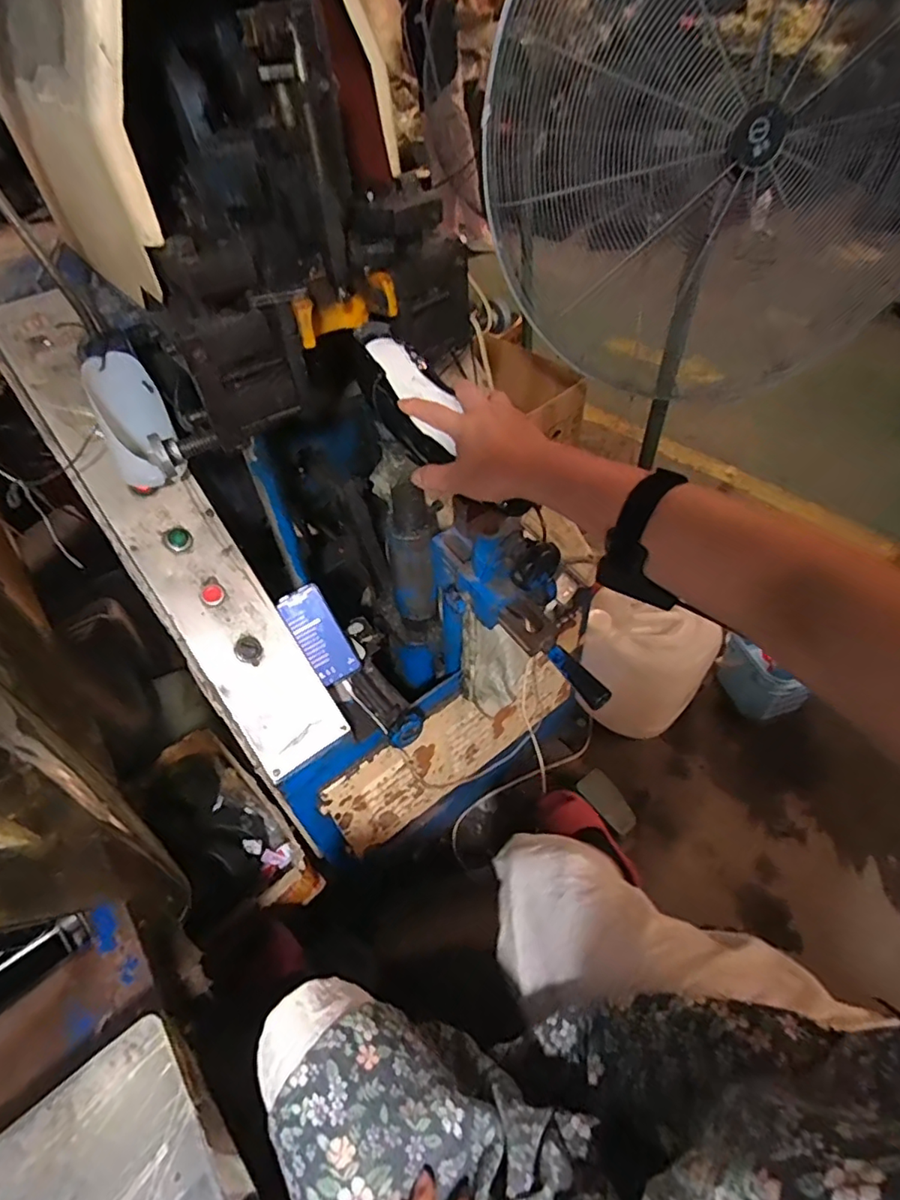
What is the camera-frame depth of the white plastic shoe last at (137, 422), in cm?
71.7
